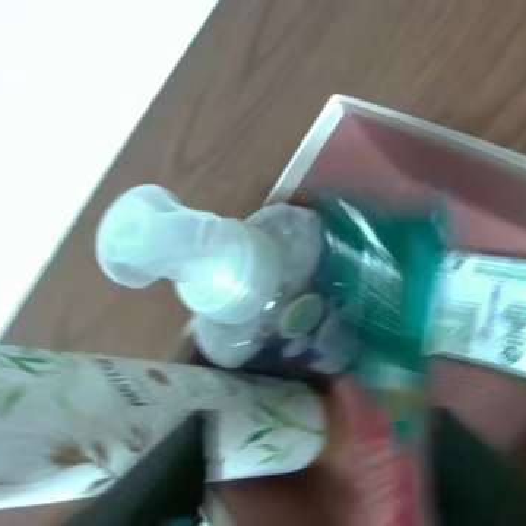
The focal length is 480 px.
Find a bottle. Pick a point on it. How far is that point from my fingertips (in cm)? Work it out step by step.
Where the fingertips would meet: at (305, 432), depth ≈ 9.5 cm
Bottle: at (240, 265), depth ≈ 17.8 cm
Forward = object depth - fingertip depth = 17.8 - 9.5 = 8.3 cm
Right of the fingertips ≈ -2.5 cm
Down from the fingertips ≈ -3.3 cm
Total distance = √(forward² + right² + down²) = √(8.3² + (-2.5)² + (-3.3)²) = 9.3 cm
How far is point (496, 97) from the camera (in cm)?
28.2
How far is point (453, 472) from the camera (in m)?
0.077
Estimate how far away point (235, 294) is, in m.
0.181
